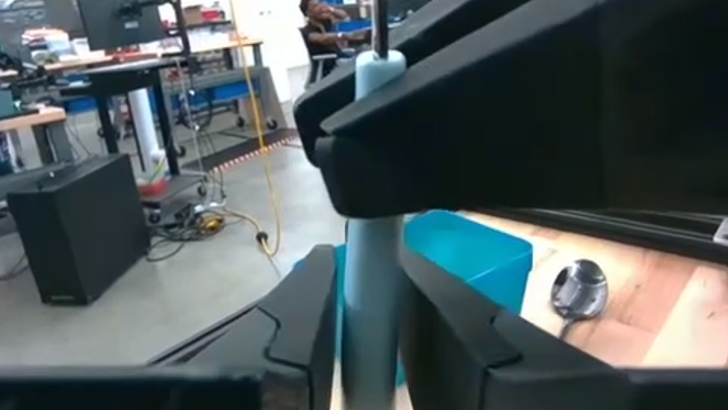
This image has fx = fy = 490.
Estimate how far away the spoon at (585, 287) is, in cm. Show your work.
True span ≈ 5.5 cm
Edge pixels: (554, 309), (604, 275)
Apparent span = √((604 − 554)² + (309 − 275)²) = 60 px
Depth = focal length × true span ÷ apparent span = 490 × 5.5 ÷ 60 = 44.9 cm
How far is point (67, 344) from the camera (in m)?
1.96
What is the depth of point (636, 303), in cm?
43.2
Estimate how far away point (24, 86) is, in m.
2.64
